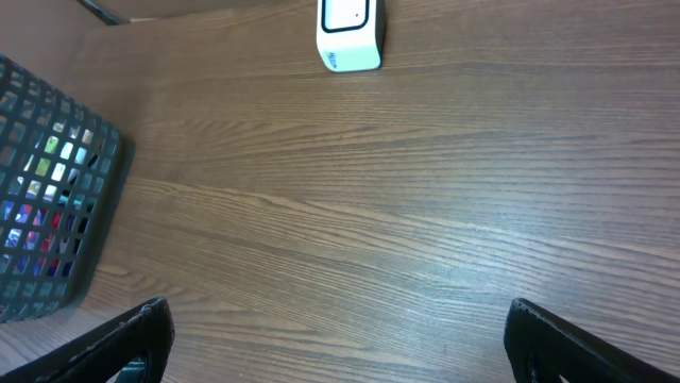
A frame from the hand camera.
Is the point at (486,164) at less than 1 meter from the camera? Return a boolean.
true
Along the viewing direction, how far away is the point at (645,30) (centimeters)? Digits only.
39.7
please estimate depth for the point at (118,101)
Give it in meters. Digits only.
0.752
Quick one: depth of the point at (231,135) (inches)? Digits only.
23.2
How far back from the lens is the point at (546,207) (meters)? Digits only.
0.378
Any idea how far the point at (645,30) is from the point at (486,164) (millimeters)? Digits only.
235
